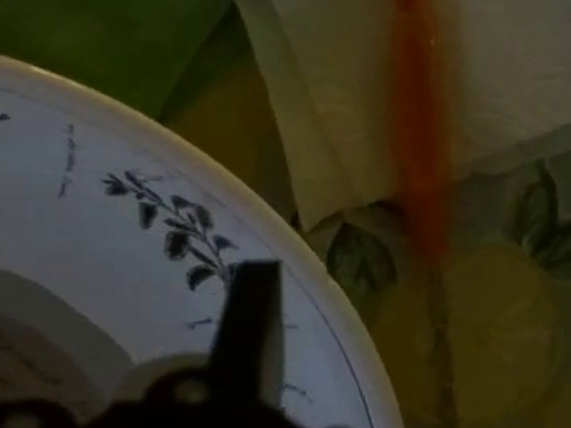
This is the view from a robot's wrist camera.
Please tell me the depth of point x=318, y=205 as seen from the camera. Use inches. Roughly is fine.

Looking through the camera, point x=318, y=205 is about 13 in away.

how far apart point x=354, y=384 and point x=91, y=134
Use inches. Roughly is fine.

The Euclidean distance from point x=354, y=384 to point x=91, y=134 measures 4 in.

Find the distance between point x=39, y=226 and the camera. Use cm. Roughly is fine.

In this image, the depth of point x=39, y=226 is roughly 33 cm.

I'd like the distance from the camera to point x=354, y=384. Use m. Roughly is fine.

Seen from the camera, point x=354, y=384 lies at a depth of 0.29 m.

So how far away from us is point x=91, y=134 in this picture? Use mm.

Point x=91, y=134 is at a depth of 278 mm.

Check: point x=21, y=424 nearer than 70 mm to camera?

no

